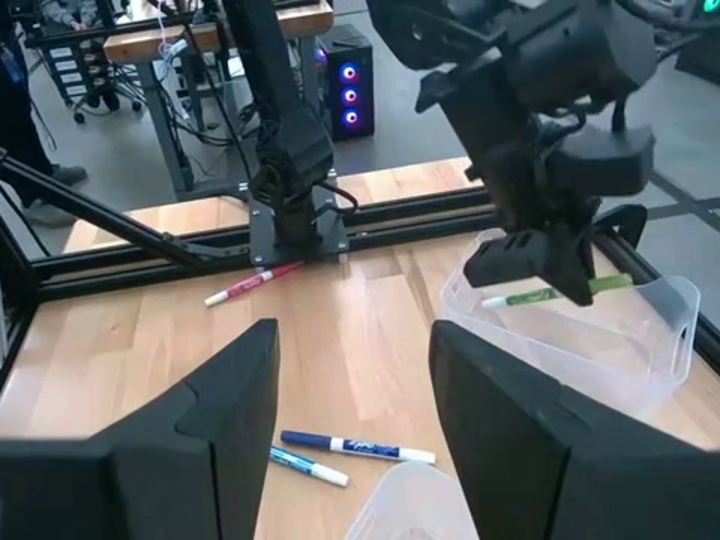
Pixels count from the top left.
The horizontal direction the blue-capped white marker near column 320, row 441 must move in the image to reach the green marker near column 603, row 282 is right.
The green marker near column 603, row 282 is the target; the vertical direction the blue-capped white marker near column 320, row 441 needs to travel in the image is up.
